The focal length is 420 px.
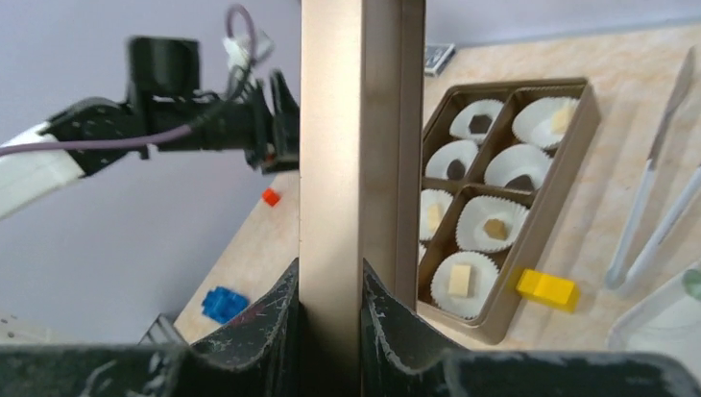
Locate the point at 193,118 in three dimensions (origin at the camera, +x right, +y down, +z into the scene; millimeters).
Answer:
(-165, -83, 433)

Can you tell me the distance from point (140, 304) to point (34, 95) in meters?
0.42

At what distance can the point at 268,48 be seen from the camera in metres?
0.50

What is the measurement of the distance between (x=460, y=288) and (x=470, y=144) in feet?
0.69

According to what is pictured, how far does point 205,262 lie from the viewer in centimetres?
88.7

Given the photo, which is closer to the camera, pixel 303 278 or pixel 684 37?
pixel 303 278

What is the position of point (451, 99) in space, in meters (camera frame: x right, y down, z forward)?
(0.152, -0.149, 0.631)

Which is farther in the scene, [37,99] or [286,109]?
[37,99]

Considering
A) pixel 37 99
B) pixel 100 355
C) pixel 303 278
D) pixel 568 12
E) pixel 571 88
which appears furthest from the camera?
pixel 37 99

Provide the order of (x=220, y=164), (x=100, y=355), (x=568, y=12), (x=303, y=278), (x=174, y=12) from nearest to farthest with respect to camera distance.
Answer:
(x=100, y=355)
(x=303, y=278)
(x=568, y=12)
(x=174, y=12)
(x=220, y=164)

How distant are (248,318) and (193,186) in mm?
811

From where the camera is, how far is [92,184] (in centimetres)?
72.4

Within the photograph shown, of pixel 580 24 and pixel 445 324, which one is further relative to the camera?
pixel 580 24

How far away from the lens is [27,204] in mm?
380

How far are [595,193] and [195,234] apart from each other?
2.368ft

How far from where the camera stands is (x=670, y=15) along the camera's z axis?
53.3 centimetres

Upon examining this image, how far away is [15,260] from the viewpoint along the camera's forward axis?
0.67 m

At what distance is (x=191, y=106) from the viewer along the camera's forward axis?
431 millimetres

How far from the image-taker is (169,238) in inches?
32.59

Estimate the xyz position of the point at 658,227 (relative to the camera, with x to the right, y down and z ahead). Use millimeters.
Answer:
(290, 27, 391)

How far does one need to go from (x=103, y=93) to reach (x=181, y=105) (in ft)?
1.28

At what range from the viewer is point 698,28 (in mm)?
504

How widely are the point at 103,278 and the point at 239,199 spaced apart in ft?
0.99
